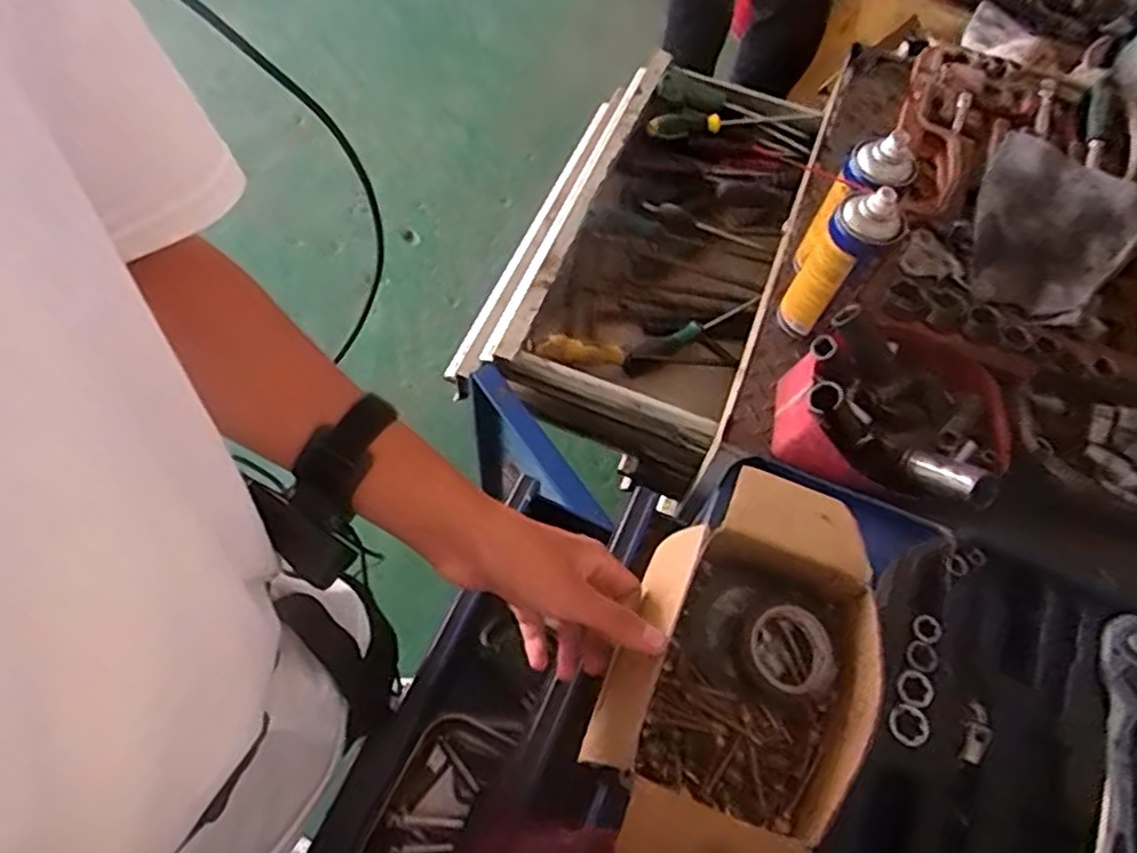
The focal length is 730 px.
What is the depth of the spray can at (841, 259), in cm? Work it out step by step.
Opposite edges: (896, 191), (777, 321)
Physical size ≈ 17.2 cm
Size in the image = sqrt((896 - 777)^2 + (321 - 191)^2) = 176 px
Depth = focal length * physical size / size in the image = 730 * 17.2 / 176 = 71.3 cm
